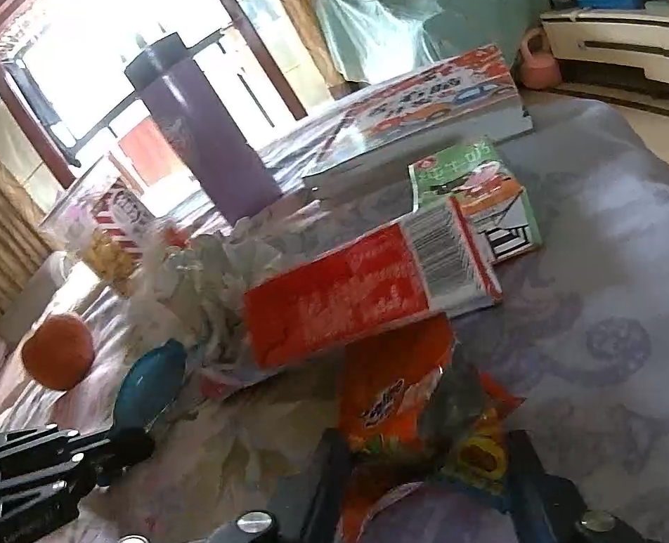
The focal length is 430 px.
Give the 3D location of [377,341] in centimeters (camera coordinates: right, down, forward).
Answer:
(1.4, 2.4, 14.7)

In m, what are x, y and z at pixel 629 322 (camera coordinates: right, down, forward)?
(0.093, 0.014, 0.115)

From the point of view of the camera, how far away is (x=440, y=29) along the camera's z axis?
134.9 centimetres

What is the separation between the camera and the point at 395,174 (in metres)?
0.280

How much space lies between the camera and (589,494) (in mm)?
88

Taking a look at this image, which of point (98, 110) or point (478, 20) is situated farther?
point (98, 110)

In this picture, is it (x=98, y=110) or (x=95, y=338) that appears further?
(x=98, y=110)

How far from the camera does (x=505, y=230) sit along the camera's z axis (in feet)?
0.546

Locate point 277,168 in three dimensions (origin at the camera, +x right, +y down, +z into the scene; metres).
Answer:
(-0.067, -0.116, 0.478)

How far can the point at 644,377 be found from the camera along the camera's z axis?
0.327ft

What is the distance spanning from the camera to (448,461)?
0.339ft

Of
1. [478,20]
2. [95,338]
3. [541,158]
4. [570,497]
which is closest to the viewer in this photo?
[570,497]

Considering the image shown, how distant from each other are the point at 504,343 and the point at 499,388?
19 millimetres

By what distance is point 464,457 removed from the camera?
0.102 m

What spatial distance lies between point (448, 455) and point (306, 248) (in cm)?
19.8

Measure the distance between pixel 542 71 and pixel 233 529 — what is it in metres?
1.750

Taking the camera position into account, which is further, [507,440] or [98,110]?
[98,110]

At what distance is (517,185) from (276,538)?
0.150 m

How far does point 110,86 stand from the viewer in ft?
9.769

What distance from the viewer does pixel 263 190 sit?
39.4 centimetres

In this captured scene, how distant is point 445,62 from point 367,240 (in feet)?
1.100

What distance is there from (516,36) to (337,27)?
0.888m

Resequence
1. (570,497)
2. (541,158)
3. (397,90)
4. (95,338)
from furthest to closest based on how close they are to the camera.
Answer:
(95,338), (397,90), (541,158), (570,497)
